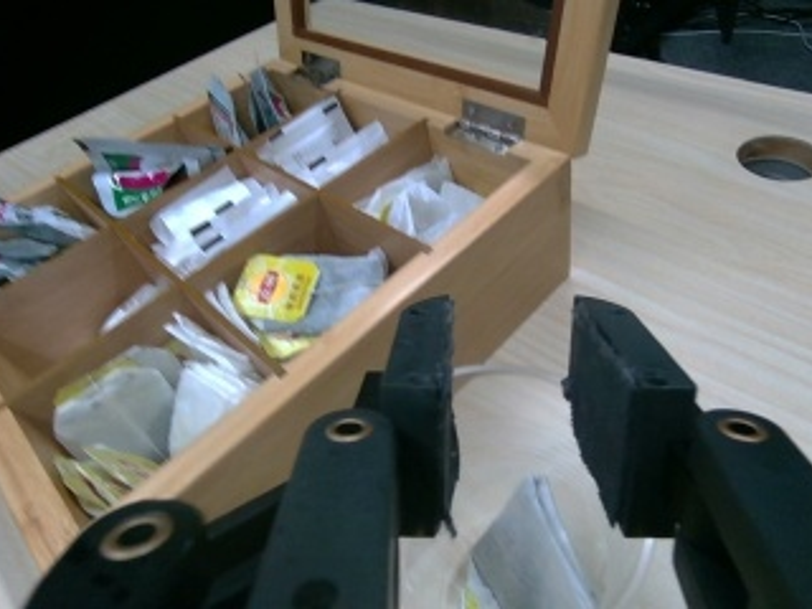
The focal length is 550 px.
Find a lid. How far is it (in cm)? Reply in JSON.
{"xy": [447, 64], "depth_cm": 27.9}
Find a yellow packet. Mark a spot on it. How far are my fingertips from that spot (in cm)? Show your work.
Where the fingertips would meet: at (507, 335), depth ≈ 11.2 cm
Yellow packet: at (280, 277), depth ≈ 22.7 cm
Ahead = object depth − fingertip depth = 22.7 − 11.2 = 11.5 cm
Right of the fingertips ≈ -8.4 cm
Down from the fingertips ≈ -1.7 cm
Total distance = √(ahead² + right² + down²) = √(11.5² + (-8.4)² + (-1.7)²) = 14.3 cm
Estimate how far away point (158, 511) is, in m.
0.061
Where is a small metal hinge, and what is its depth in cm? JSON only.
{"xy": [493, 128], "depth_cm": 26.4}
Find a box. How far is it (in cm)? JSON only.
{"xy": [21, 341], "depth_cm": 24.2}
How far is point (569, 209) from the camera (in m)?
0.262
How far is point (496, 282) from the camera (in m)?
0.239
